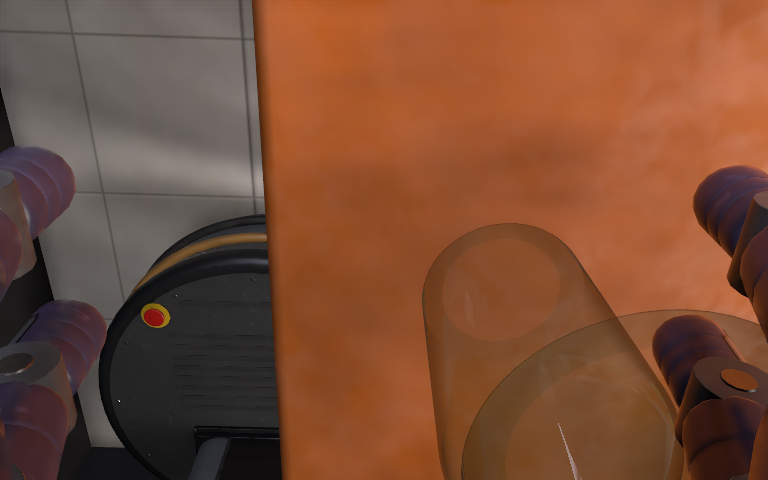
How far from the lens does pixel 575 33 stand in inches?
11.45

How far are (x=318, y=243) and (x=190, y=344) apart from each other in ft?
2.333

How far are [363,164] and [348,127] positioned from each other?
2.3cm

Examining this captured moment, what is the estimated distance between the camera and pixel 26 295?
3.722ft

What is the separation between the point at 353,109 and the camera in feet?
1.009

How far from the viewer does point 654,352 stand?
0.531 feet

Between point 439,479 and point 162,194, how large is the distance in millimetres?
894

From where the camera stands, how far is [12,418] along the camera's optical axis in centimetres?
11.5

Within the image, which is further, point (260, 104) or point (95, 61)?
point (95, 61)

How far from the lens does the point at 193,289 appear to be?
92.0 cm

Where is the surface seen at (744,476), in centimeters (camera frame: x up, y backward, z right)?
(-4.4, -10.6, 6.8)

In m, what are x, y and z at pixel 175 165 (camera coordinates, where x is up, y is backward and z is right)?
(0.145, -1.102, -0.406)

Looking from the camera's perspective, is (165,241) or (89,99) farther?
(165,241)

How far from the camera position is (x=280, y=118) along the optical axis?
0.310m

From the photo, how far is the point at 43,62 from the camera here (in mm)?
1020

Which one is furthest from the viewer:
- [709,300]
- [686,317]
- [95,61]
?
[95,61]

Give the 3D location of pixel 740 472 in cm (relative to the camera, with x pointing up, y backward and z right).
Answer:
(-4.5, -10.9, 6.8)

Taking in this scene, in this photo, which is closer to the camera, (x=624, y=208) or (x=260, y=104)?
(x=260, y=104)

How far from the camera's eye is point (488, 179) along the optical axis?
12.78 inches

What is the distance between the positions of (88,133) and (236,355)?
51.5 cm

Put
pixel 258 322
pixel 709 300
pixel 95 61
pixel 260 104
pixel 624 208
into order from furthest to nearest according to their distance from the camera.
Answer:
pixel 95 61 > pixel 258 322 > pixel 709 300 > pixel 624 208 > pixel 260 104

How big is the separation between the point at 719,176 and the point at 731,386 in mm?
50

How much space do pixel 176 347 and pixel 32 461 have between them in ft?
3.002
